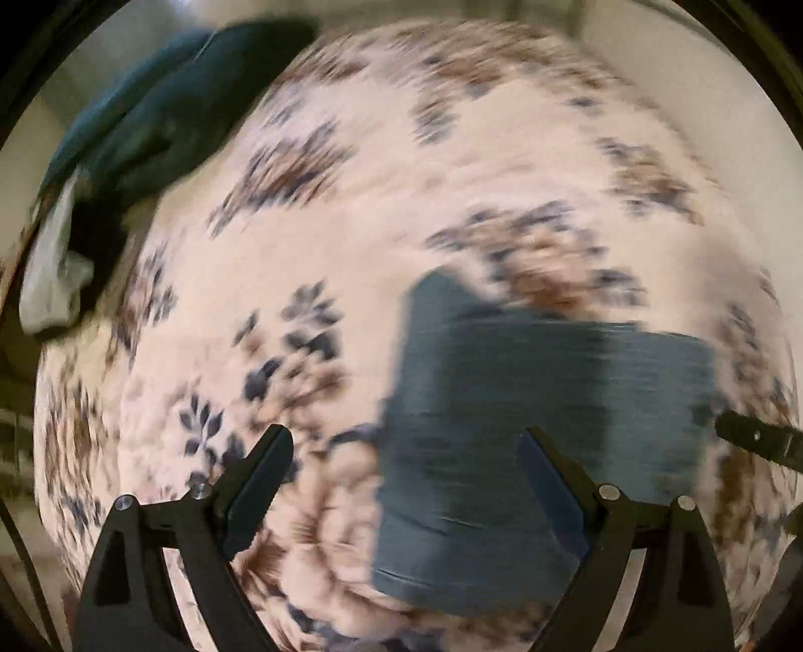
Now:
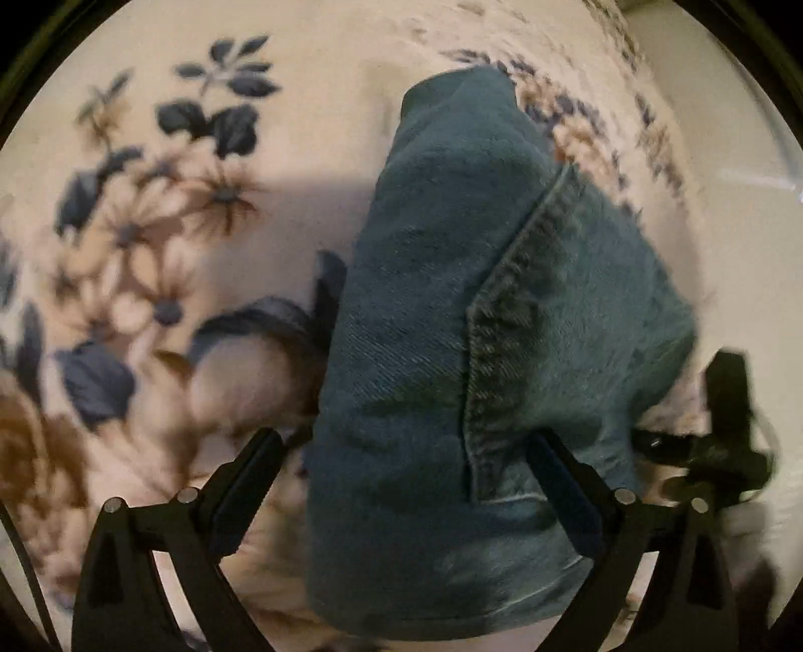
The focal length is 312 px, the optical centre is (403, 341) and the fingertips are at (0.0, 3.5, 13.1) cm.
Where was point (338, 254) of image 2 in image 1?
[393, 398]
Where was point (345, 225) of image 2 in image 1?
[393, 383]
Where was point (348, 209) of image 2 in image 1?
[393, 375]
